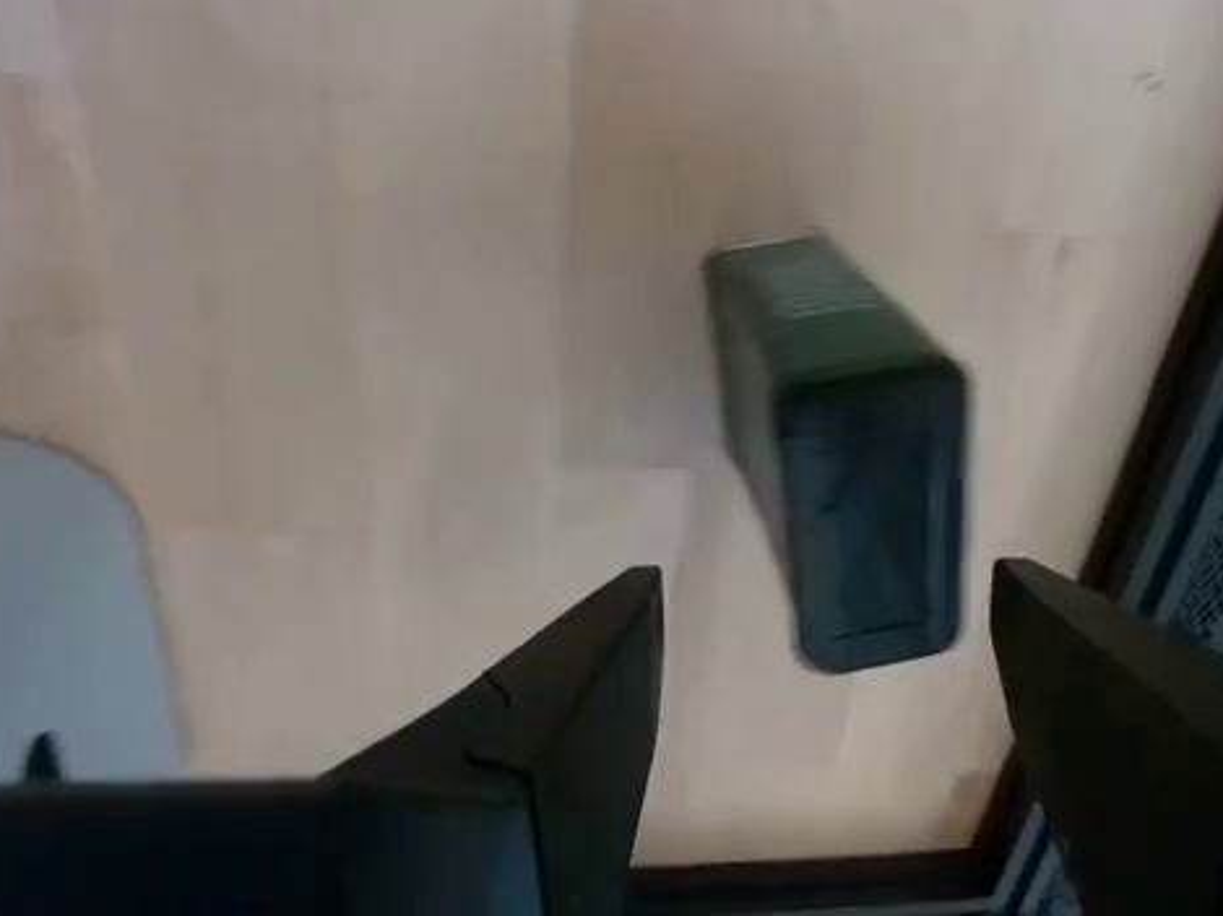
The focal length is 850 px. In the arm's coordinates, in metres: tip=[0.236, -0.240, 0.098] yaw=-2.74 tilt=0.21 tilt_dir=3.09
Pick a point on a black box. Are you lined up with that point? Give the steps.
Black box: at (849, 461)
Where the gripper would land: (772, 492)
Error right in the picture ~ 0.010 m
Error up in the picture ~ 0.006 m
Picture right, in the arm's axes = (cos(yaw), sin(yaw)) = (cos(-2.74), sin(-2.74)) = (-0.920, -0.391)
Picture up, in the arm's axes = (-sin(yaw), cos(yaw)) = (0.391, -0.920)
Move = error right * picture right + error up * picture up = 0.010 * (-0.920, -0.391) + 0.006 * (0.391, -0.920) = (-0.007, -0.009) m
Target = tip + move = (0.236, -0.240) + (-0.007, -0.009) = (0.229, -0.249) m
Length of the move = sqrt((-0.007)**2 + (-0.009)**2) = 0.011 m
Lined up (within 0.02 m)? 0.011 < 0.02, so yes
